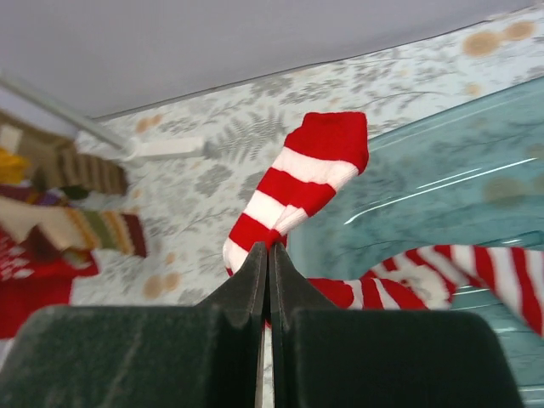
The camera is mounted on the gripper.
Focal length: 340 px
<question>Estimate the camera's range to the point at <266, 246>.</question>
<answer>Its depth is about 0.138m.</answer>
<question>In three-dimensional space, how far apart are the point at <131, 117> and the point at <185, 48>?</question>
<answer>That's roughly 0.244m.</answer>
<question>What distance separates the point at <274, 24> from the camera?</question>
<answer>0.495m.</answer>
